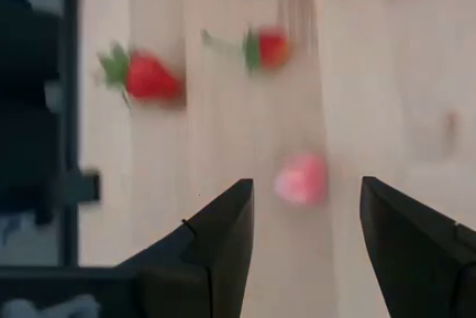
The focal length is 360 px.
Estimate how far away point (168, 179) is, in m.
0.248
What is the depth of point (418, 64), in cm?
21.0
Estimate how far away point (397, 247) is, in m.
0.079
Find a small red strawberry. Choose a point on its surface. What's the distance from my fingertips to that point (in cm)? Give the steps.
Where the fingertips would meet: pixel (306, 192), depth ≈ 10.9 cm
Small red strawberry: pixel (136, 74), depth ≈ 22.7 cm
Ahead = object depth - fingertip depth = 22.7 - 10.9 = 11.8 cm
Right of the fingertips ≈ -9.8 cm
Down from the fingertips ≈ -5.6 cm
Distance = √(ahead² + right² + down²) = √(11.8² + (-9.8)² + (-5.6)²) = 16.3 cm
